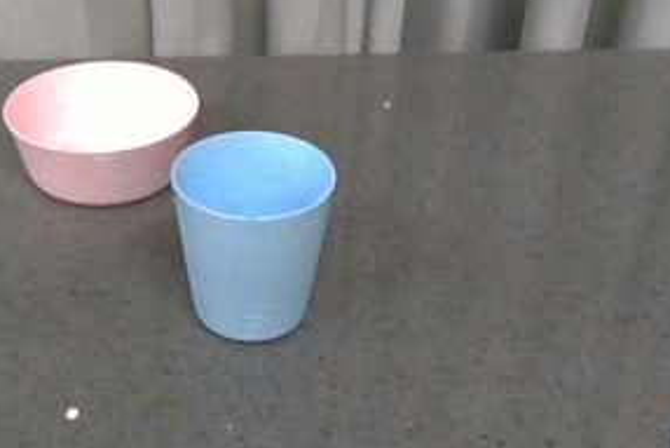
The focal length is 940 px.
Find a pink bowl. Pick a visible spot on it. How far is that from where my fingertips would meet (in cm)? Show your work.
Where the fingertips would meet: at (279, 427), depth ≈ 10.0 cm
Pink bowl: at (99, 130), depth ≈ 61.9 cm
Forward = object depth − fingertip depth = 61.9 − 10.0 = 51.9 cm
Right of the fingertips ≈ -7.9 cm
Down from the fingertips ≈ -8.1 cm
Distance = √(forward² + right² + down²) = √(51.9² + (-7.9)² + (-8.1)²) = 53.1 cm
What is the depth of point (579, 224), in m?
0.54
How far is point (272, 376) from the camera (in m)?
0.43
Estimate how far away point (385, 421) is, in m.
0.41
